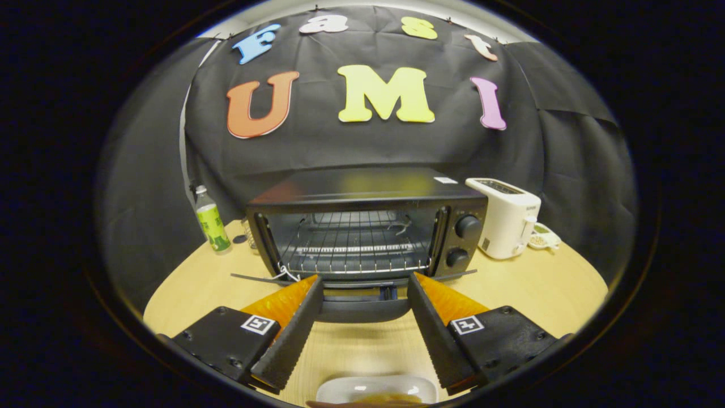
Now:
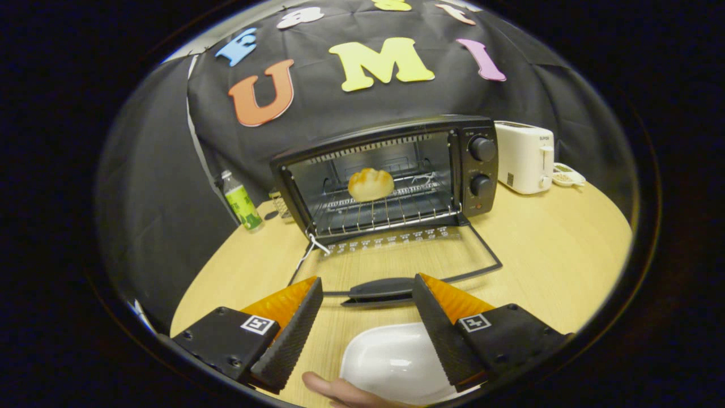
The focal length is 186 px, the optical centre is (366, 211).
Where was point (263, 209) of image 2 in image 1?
[232, 229]
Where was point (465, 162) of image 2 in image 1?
[448, 238]
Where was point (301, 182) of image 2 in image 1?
[275, 228]
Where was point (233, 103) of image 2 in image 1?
[228, 107]
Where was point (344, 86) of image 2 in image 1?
[341, 115]
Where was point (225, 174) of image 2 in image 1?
[201, 189]
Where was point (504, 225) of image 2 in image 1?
[471, 288]
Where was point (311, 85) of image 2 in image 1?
[308, 106]
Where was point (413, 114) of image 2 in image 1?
[402, 158]
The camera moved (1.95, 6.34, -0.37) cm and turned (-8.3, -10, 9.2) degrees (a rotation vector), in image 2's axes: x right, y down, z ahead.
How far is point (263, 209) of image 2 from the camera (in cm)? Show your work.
In image 1: (232, 229)
Lens distortion: too large to triangulate
Estimated depth ≈ 61.4 cm
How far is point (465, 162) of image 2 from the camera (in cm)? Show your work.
In image 1: (448, 238)
Lens distortion: too large to triangulate
Estimated depth ≈ 21.7 cm
